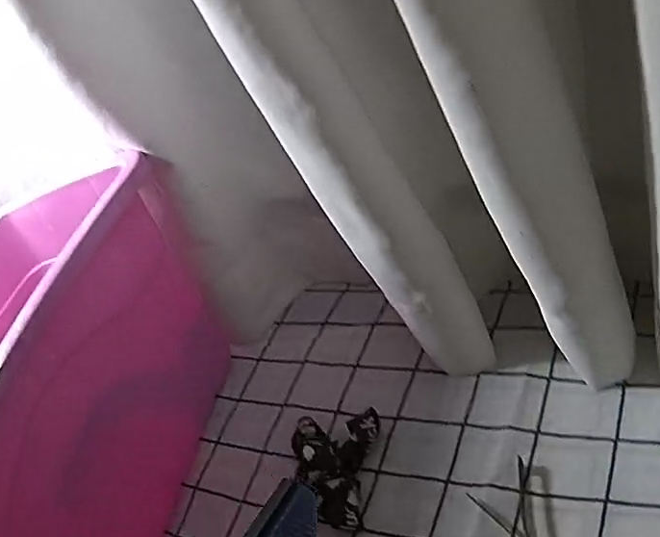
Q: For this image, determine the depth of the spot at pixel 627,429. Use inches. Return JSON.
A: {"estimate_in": 11.6}
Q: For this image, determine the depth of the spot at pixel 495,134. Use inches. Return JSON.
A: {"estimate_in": 9.2}
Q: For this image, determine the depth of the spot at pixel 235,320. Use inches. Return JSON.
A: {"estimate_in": 19.1}
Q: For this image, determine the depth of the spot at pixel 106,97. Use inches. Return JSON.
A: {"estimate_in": 14.7}
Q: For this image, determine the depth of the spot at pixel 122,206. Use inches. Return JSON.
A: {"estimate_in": 14.4}
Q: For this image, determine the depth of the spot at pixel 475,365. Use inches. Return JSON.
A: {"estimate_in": 14.4}
